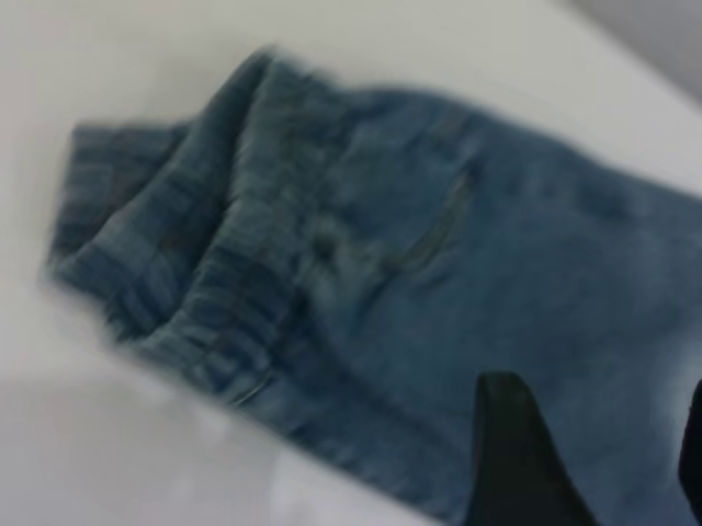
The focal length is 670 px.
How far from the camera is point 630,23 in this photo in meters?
0.494

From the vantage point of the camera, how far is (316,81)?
0.307 metres

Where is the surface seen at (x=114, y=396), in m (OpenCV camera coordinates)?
(-0.095, 0.049, 0.263)

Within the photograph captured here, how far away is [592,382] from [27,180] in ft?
0.907

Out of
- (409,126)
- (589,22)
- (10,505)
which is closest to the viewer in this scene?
(10,505)

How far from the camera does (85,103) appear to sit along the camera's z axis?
0.293 m

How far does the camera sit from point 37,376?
0.254 metres

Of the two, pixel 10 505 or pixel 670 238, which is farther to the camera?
pixel 670 238

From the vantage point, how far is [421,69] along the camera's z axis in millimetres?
382

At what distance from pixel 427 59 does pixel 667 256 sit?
18.1 centimetres

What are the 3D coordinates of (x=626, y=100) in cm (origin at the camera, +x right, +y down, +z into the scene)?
(18.0, -11.5, 45.6)

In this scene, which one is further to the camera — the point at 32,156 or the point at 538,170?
the point at 538,170

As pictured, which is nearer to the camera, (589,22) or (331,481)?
(331,481)

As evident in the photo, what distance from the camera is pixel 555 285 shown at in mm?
356

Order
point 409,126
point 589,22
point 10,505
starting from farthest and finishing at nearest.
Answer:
point 589,22 → point 409,126 → point 10,505

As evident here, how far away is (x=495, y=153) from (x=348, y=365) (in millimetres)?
153

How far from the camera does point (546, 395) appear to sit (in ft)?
1.083

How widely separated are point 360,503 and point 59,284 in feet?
0.502

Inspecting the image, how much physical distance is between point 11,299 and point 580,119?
33.9 cm

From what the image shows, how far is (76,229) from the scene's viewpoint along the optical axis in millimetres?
254

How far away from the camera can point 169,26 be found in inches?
12.65

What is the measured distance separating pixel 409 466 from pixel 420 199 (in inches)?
4.97

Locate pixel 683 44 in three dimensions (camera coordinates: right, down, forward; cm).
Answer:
(24.5, -17.1, 51.0)
